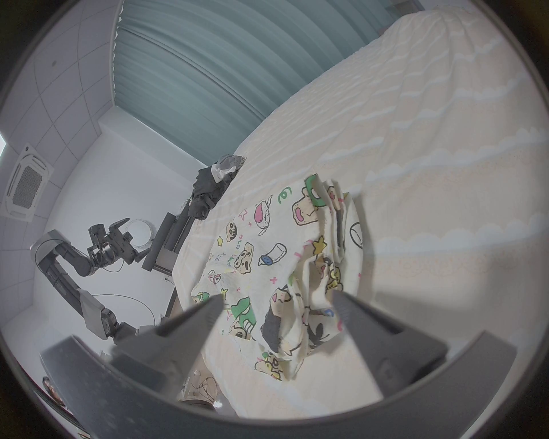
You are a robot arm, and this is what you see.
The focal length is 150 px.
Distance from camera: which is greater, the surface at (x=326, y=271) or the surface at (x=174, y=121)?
the surface at (x=174, y=121)
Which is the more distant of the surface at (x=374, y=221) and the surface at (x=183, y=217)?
the surface at (x=183, y=217)
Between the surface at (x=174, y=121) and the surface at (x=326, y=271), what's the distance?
2.76 m
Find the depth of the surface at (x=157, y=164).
It's about 2.13 m away.
